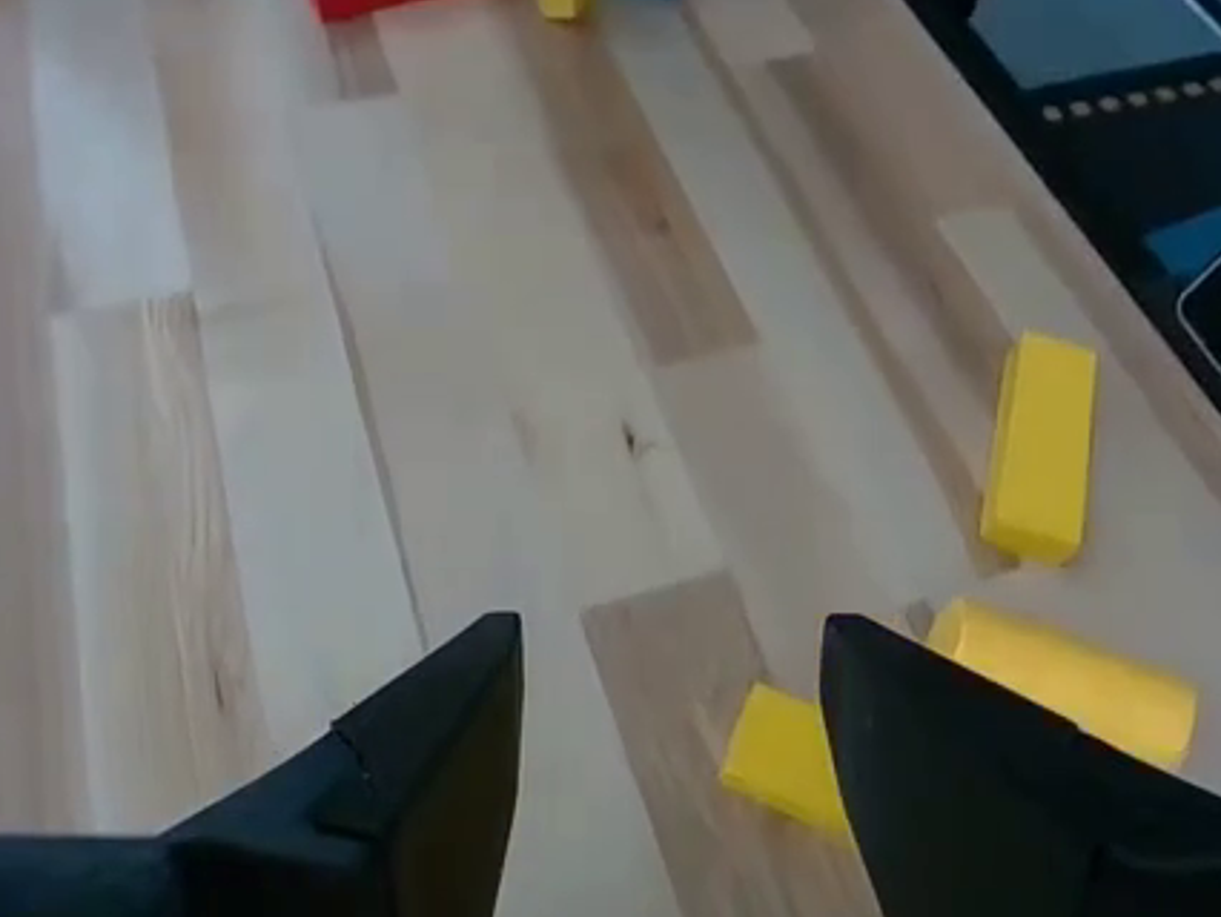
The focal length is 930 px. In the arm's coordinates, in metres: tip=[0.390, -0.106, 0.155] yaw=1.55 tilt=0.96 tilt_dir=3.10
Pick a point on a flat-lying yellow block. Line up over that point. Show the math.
Flat-lying yellow block: at (778, 760)
Spot straight below the gripper: (626, 907)
Error right in the image ≈ 0.038 m
Error up in the image ≈ 0.031 m
Image right, in the arm's axes = (cos(yaw), sin(yaw)) = (cos(1.55), sin(1.55)) = (0.021, 1.000)
Image up, in the arm's axes = (-sin(yaw), cos(yaw)) = (-1.000, 0.021)
Move = error right × image right + error up × image up = 0.038 × (0.021, 1.000) + 0.031 × (-1.000, 0.021) = (-0.030, 0.039) m
Goal = tip + move = (0.390, -0.106) + (-0.030, 0.039) = (0.360, -0.067) m
Length of the move = √((-0.030)² + 0.039²) = 0.049 m
Lined up before the move (within 0.02 m)? 0.049 ≥ 0.02, so no
